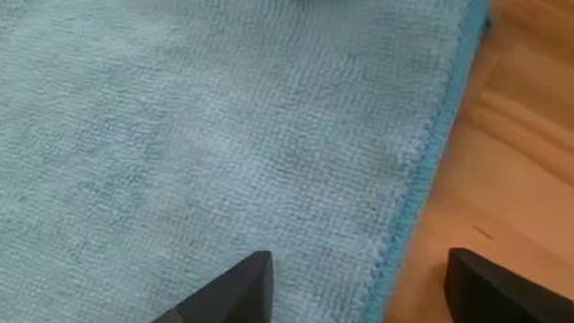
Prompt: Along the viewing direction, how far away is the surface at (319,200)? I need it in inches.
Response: 4.6 in

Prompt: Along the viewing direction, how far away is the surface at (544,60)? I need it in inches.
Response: 4.3 in

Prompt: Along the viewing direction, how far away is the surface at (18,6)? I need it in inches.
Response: 6.5 in

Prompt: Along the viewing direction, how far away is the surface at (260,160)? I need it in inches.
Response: 4.9 in

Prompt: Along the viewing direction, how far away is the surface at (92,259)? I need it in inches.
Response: 5.1 in

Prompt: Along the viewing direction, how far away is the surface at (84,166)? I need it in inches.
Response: 5.5 in

